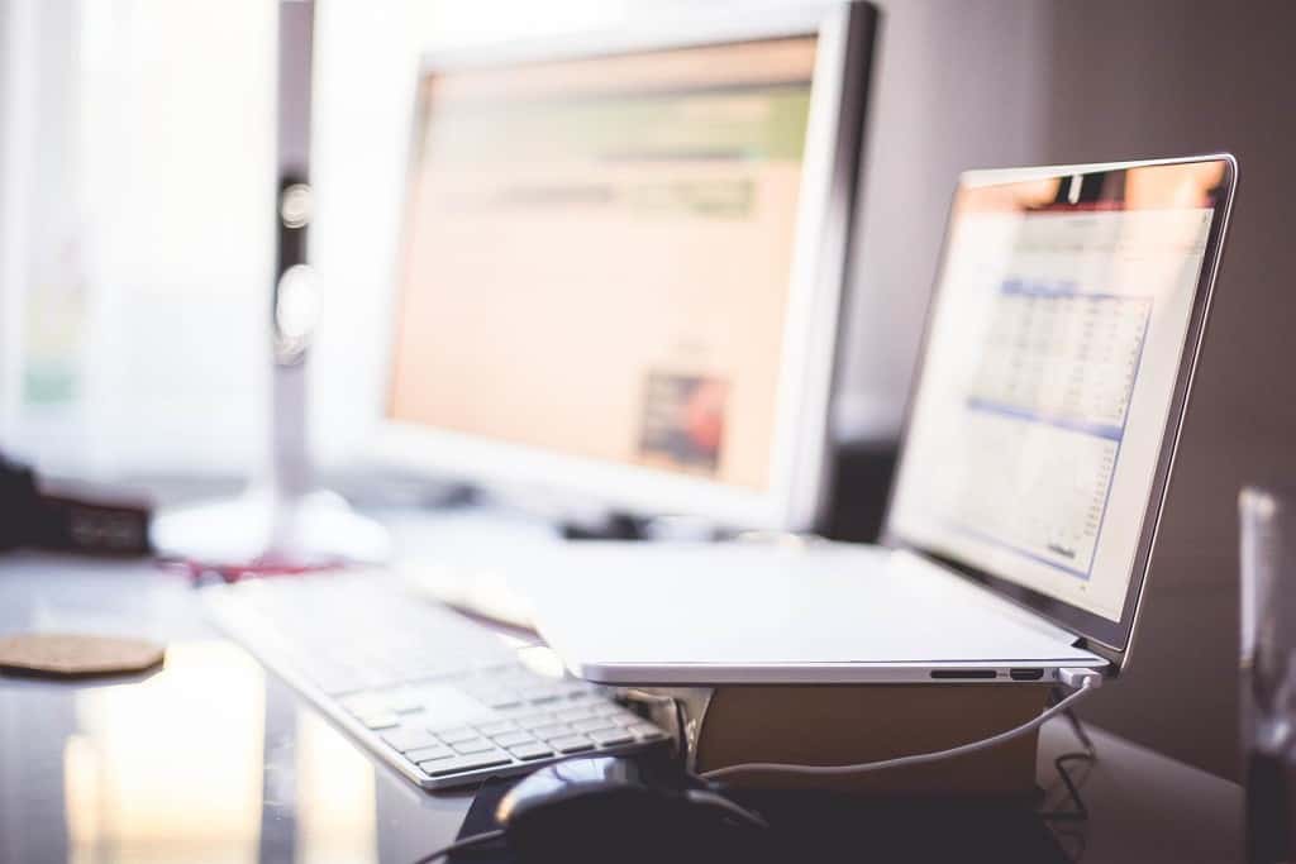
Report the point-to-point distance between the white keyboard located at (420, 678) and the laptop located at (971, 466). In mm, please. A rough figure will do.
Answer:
301 mm
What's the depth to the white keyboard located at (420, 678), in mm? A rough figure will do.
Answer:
1070 mm
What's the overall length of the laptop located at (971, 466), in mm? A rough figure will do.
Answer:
388 mm
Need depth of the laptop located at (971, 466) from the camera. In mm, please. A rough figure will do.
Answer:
1110 mm
